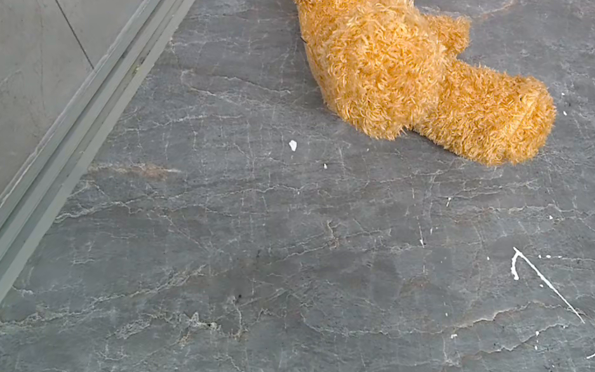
* **the spot at (11, 84) to the spot at (590, 239) depth separation:** 8.0 centimetres
